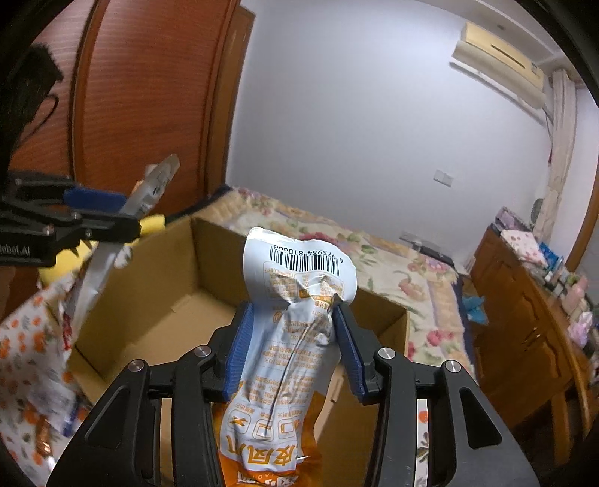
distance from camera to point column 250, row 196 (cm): 122.8
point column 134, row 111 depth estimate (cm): 59.6
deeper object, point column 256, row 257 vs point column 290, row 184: point column 290, row 184
